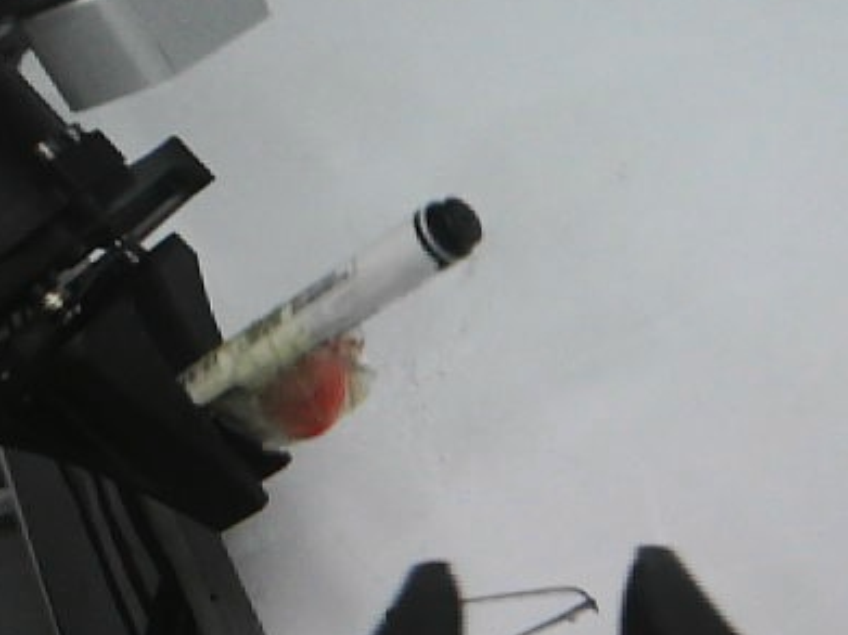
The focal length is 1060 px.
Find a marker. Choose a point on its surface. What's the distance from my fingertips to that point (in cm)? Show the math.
Where the fingertips would meet: at (555, 631), depth ≈ 11.7 cm
Marker: at (441, 235), depth ≈ 25.1 cm
Ahead = object depth - fingertip depth = 25.1 - 11.7 = 13.4 cm
Right of the fingertips ≈ -2.6 cm
Down from the fingertips ≈ -5.7 cm
Total distance = sqrt(ahead^2 + right^2 + down^2) = sqrt(13.4^2 + (-2.6)^2 + (-5.7)^2) = 14.8 cm
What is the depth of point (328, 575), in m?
0.40
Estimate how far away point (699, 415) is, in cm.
37.3
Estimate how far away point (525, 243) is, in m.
0.43
